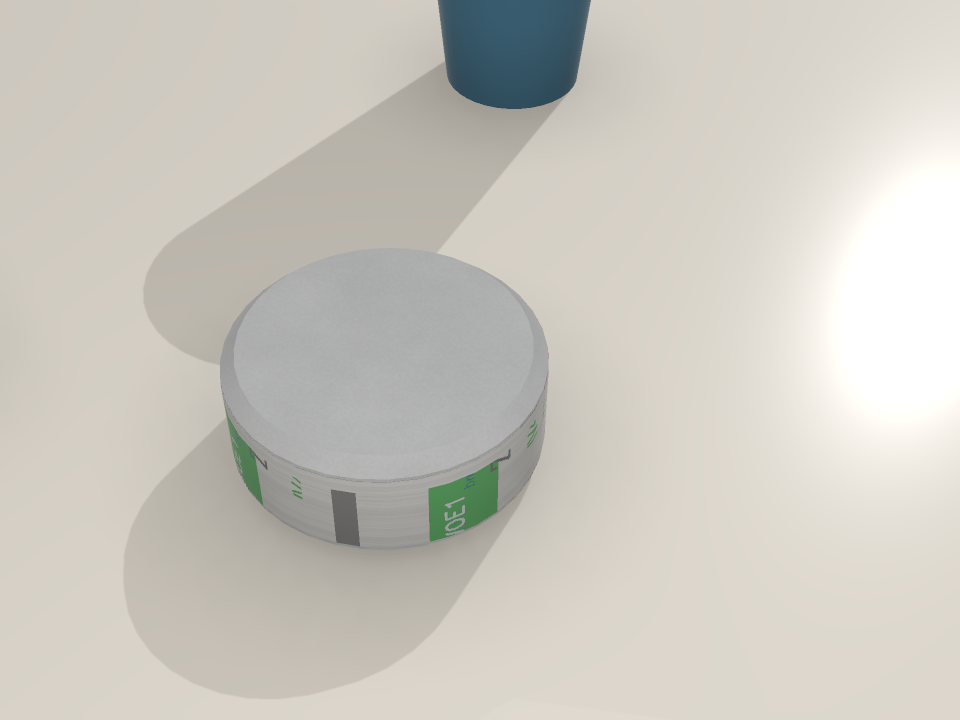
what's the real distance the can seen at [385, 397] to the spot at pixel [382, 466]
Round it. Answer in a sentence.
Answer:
The distance from the can seen at [385, 397] to the spot at pixel [382, 466] is 2cm.
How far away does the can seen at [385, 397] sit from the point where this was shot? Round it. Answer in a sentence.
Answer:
The can seen at [385, 397] is at a depth of 33cm.
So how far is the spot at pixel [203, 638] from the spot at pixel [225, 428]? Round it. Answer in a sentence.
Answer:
Measured in 3D, the distance from the spot at pixel [203, 638] to the spot at pixel [225, 428] is 7cm.
